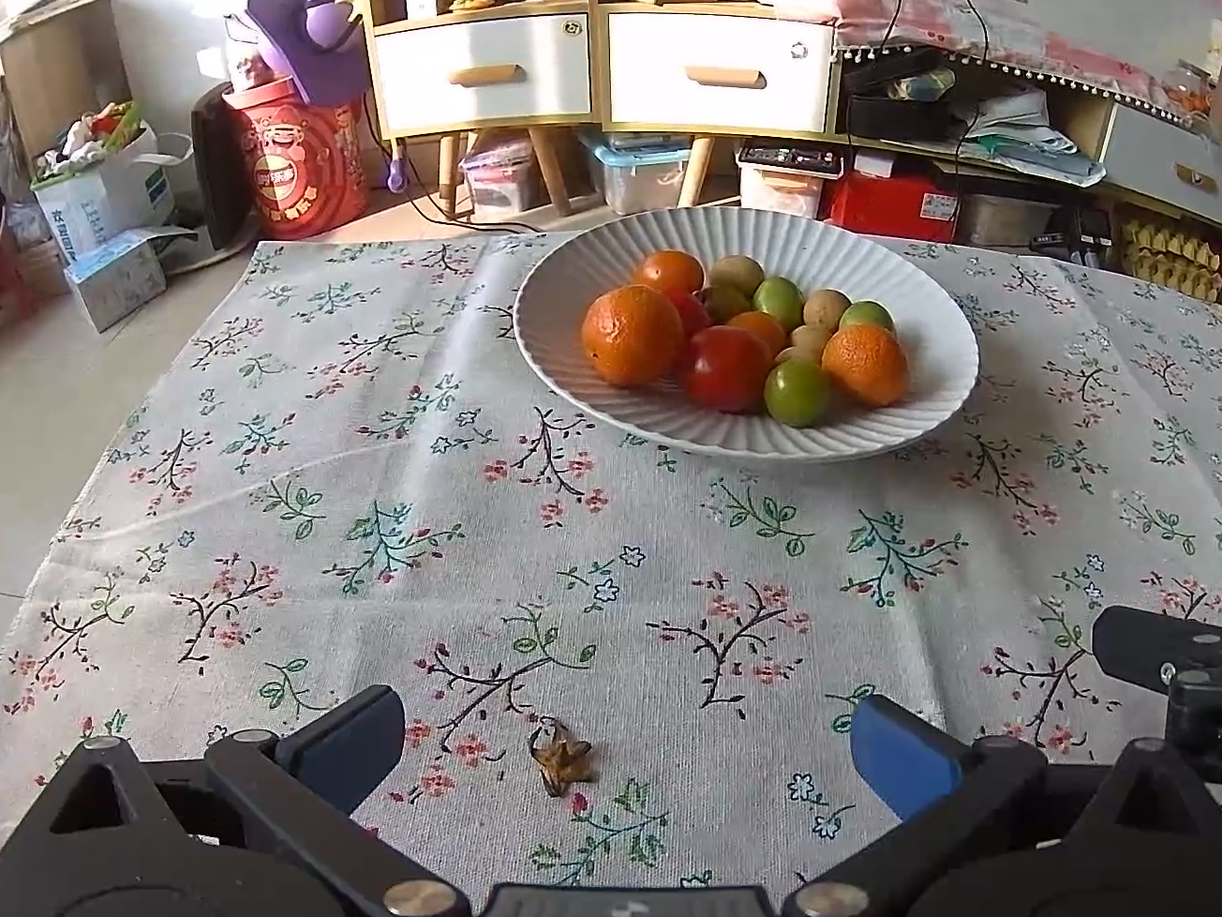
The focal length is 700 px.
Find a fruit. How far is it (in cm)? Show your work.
Position in the image: (743, 336)
Edge pixels: (716, 410), (736, 327)
Apparent size = sqrt((736 - 716)^2 + (410 - 327)^2) = 85 px
True size ≈ 3.5 cm
Depth = focal length * true size / apparent size = 700 * 3.5 / 85 = 28.8 cm
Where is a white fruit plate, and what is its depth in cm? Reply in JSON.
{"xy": [931, 308], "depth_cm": 30.5}
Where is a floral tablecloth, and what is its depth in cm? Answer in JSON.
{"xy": [424, 504], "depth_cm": 27.2}
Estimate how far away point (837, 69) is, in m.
0.89
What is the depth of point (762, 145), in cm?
104.9
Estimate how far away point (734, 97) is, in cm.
95.3
